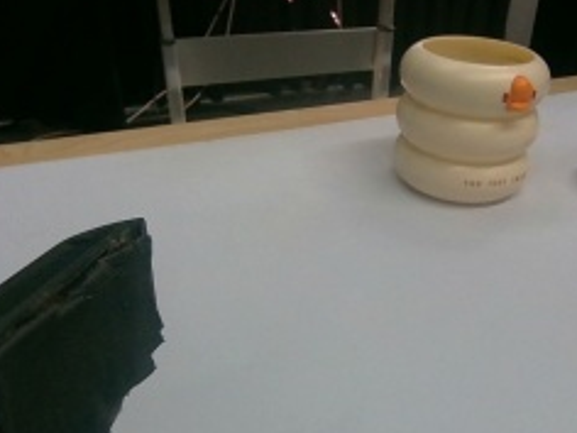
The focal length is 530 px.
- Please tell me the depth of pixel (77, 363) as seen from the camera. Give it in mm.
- About 74 mm
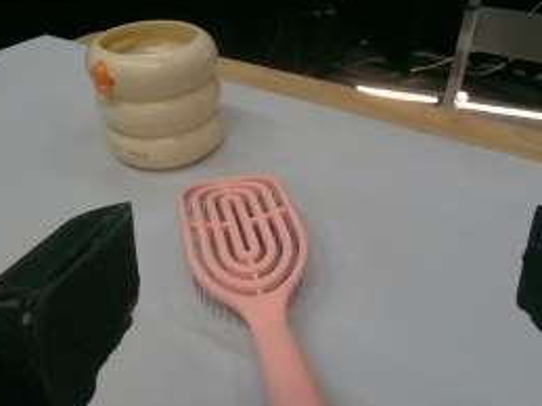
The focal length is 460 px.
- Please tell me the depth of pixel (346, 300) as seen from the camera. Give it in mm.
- About 275 mm
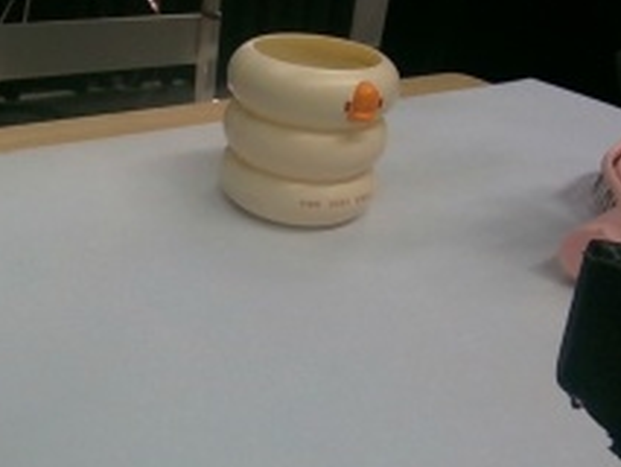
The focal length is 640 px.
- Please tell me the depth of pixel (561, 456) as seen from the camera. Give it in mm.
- About 275 mm
